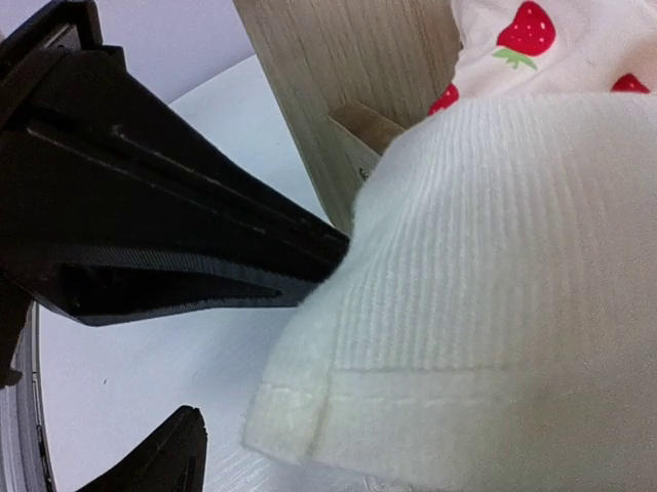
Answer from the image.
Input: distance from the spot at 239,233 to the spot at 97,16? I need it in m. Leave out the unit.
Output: 0.083
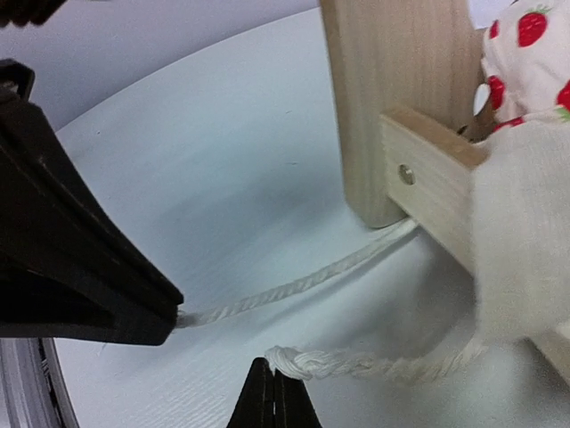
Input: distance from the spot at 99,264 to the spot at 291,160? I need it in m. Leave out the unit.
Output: 0.177
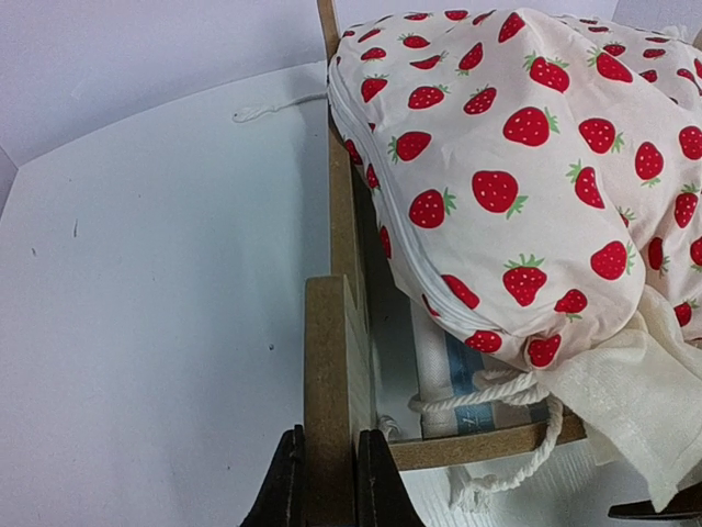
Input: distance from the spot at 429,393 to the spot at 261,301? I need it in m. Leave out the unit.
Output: 0.154
